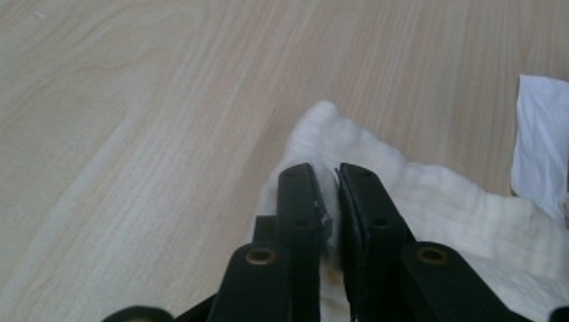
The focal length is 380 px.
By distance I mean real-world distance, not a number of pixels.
Distance between point [478, 84] and point [277, 7] please
=> Approximately 11.1 cm
Quick one: depth of point [533, 23]?
=> Approximately 23.9 cm
Check the photo: how much farther is point [478, 84] than point [410, 126]?
=> Approximately 2.6 cm
how much further back is point [277, 7] compared to point [354, 233]
=> Approximately 10.6 cm
what is distance of point [464, 270] to the camera
=> Approximately 6.4 cm
Is point [81, 6] out past 30 cm from the camera?
=> No
